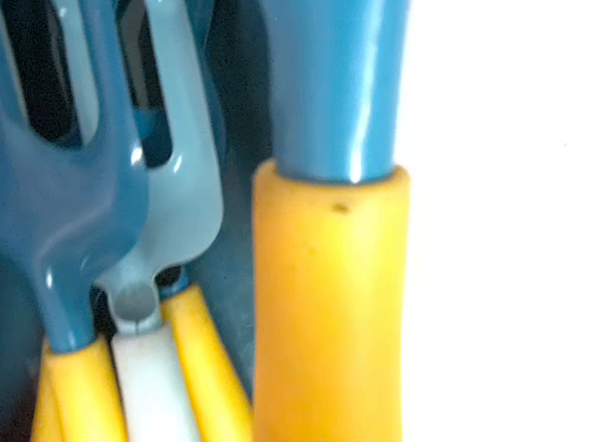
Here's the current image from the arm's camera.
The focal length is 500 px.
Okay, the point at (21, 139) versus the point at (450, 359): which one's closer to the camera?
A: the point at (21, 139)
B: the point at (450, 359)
A
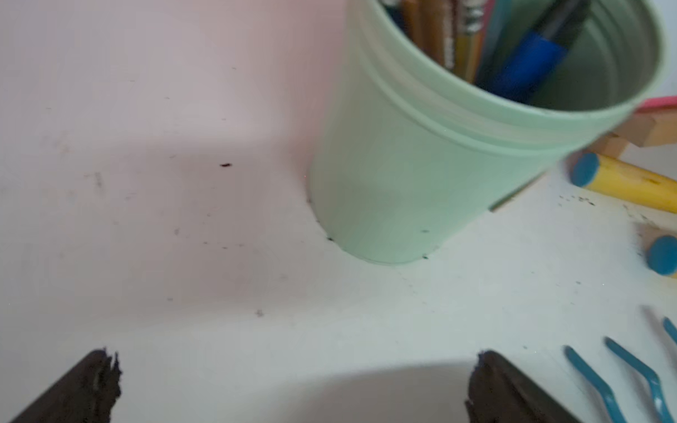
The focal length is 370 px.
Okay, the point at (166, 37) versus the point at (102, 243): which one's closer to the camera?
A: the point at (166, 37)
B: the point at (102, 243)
B
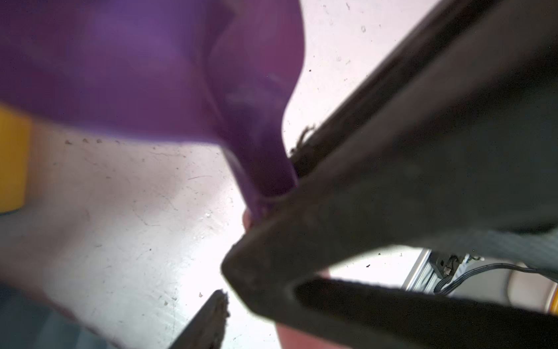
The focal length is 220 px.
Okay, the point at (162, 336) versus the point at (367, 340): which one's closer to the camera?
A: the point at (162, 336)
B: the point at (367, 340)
B
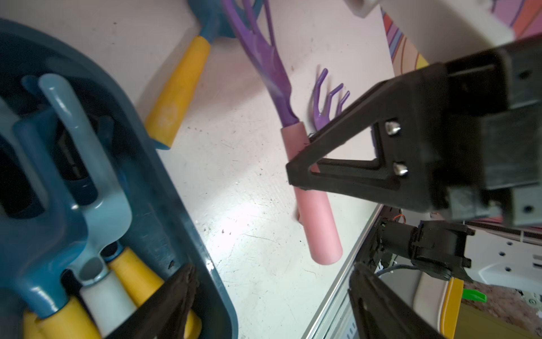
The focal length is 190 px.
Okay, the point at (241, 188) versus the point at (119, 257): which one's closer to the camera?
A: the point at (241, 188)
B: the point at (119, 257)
B
